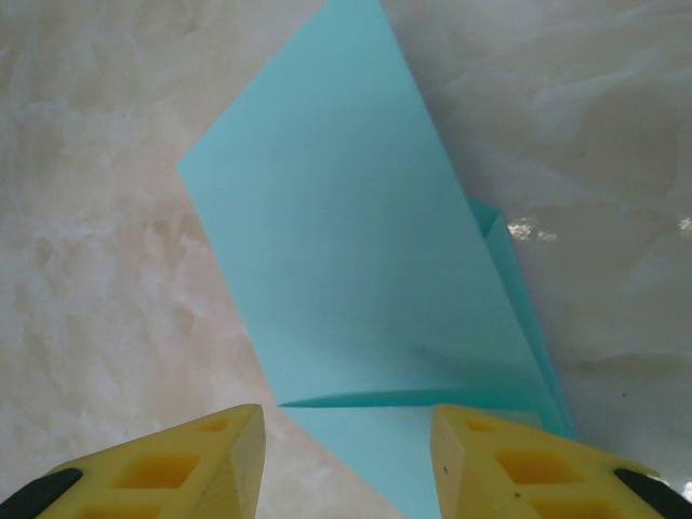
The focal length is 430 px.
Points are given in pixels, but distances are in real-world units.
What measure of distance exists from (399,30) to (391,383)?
0.317 ft

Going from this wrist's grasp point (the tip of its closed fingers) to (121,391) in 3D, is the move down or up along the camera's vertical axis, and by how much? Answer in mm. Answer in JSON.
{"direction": "down", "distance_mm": 24}

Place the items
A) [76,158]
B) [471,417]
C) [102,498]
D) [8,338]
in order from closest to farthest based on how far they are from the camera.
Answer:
[102,498] → [471,417] → [76,158] → [8,338]

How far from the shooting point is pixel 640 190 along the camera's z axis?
9.4 centimetres

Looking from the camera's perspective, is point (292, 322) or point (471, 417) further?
point (292, 322)

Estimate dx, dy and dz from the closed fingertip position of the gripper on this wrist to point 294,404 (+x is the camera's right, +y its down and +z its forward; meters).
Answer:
(-0.018, 0.011, 0.045)

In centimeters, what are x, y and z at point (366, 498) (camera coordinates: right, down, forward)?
(0.6, 7.5, 13.6)

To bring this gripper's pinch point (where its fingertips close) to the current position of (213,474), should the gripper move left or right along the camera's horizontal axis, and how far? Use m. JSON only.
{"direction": "left", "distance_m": 0.021}

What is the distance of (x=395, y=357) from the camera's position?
0.368 ft

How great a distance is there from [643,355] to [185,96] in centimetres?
16.4

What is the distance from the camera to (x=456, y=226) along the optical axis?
9.7cm

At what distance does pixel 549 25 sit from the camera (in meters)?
0.099

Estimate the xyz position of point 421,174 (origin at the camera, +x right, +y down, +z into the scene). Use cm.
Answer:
(1.7, -2.1, 9.8)

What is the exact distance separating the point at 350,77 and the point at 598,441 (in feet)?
0.351

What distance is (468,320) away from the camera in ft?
0.327

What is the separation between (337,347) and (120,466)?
0.066 metres

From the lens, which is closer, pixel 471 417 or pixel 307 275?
pixel 471 417

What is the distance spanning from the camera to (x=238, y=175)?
12.8 centimetres

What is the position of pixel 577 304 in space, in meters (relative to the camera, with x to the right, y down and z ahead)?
(0.056, 0.010, 0.102)

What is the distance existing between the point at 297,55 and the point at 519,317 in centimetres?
8.6

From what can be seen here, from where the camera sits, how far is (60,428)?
8.85 inches

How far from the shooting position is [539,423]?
9.7 cm

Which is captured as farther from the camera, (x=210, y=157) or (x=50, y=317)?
(x=50, y=317)

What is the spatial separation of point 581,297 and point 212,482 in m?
0.089

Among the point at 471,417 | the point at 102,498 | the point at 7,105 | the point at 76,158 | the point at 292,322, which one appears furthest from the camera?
the point at 7,105

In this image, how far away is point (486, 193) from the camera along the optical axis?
0.110 meters

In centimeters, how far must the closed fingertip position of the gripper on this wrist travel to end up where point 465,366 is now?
3.2
